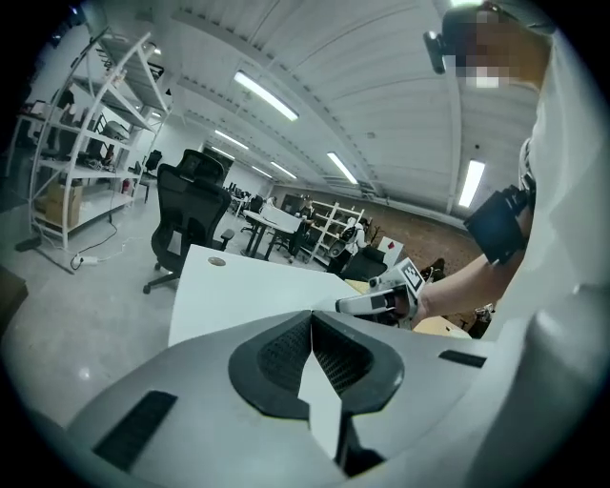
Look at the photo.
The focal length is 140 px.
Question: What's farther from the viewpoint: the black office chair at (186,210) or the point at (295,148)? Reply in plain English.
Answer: Checking the black office chair at (186,210) against the point at (295,148), the farther from the camera turns out to be the point at (295,148).

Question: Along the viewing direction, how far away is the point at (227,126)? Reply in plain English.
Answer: The z-distance from the camera to the point at (227,126) is 3.57 metres.

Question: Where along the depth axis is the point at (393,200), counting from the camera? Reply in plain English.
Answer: Seen from the camera, the point at (393,200) lies at a depth of 3.58 metres.

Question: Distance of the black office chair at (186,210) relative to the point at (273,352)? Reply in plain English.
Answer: The distance separating the point at (273,352) and the black office chair at (186,210) is roughly 0.97 metres.

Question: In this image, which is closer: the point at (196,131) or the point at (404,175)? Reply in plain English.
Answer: Of the point at (196,131) and the point at (404,175), the one in front from the camera's view is the point at (404,175).

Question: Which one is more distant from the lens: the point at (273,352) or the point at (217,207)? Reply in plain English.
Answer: Depth comparison of the point at (273,352) and the point at (217,207): the farther is the point at (217,207).

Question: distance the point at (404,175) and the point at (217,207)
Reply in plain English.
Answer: A string stretched from the point at (404,175) to the point at (217,207) would measure 3.52 metres.

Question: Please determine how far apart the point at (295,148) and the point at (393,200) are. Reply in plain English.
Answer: As the crow flies, the point at (295,148) to the point at (393,200) is 3.17 metres.

